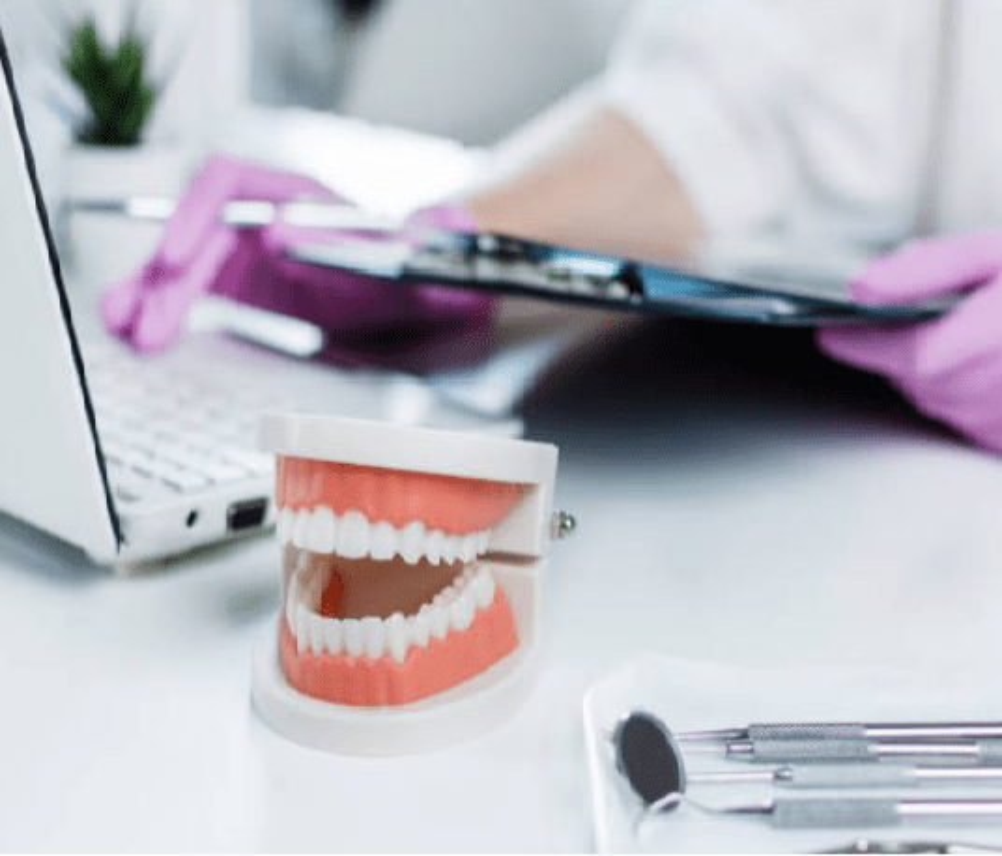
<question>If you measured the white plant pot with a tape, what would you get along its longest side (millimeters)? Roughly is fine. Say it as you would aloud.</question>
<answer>seventy-two millimetres</answer>
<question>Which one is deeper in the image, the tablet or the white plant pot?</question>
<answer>the white plant pot</answer>
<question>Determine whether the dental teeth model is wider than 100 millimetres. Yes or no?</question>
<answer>no</answer>
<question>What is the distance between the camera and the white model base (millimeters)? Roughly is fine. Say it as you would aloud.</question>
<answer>three hundred eighty-three millimetres</answer>
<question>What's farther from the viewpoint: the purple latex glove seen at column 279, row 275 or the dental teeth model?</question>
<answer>the purple latex glove</answer>
